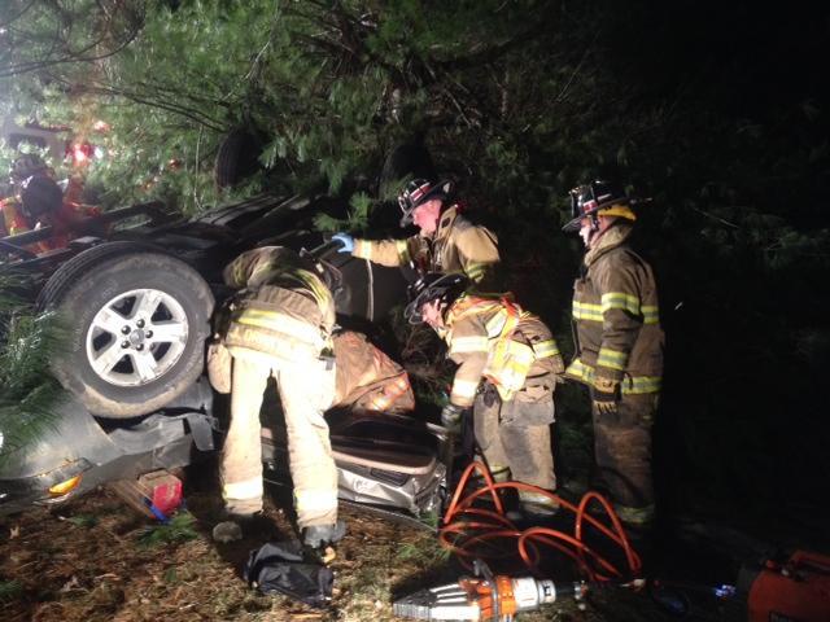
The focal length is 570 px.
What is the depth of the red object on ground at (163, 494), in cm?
336.5
